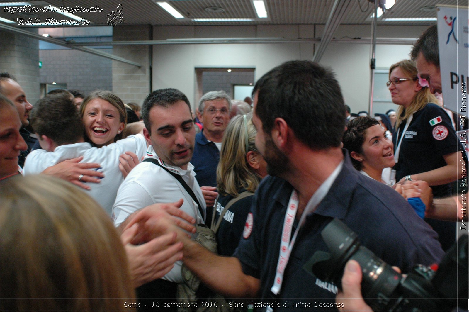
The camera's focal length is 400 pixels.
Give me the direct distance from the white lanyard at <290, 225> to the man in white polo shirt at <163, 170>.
approx 0.6 meters
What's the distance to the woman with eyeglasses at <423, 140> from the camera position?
About 1.9 meters.
